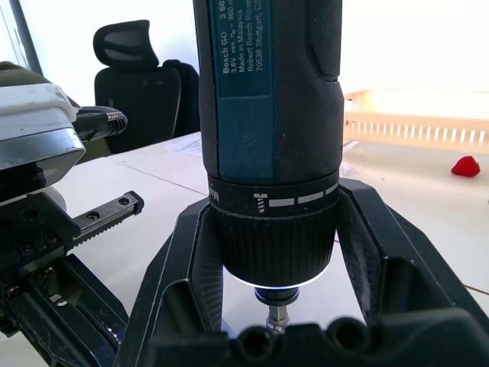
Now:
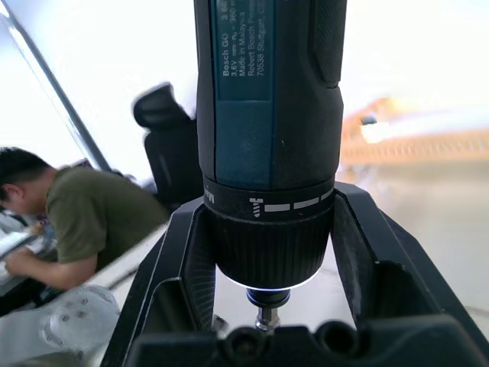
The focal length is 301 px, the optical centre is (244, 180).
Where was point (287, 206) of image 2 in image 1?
moved
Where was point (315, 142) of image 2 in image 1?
on the gripper
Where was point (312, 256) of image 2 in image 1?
on the gripper
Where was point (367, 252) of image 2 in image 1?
on the gripper
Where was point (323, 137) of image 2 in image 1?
on the gripper
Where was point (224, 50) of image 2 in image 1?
moved
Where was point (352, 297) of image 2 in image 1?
on the gripper
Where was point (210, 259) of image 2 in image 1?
on the gripper
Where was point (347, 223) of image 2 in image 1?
on the gripper
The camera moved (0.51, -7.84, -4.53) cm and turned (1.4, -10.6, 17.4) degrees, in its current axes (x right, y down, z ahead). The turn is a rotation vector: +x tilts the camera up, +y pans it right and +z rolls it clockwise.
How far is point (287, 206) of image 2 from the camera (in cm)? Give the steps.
Same point in image 1: it moved, so can't triangulate
Depth by eye ~ 7.2 cm
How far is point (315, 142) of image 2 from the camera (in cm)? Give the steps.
Same point in image 1: it moves with the camera, so can't triangulate
Depth by eye ~ 6.8 cm
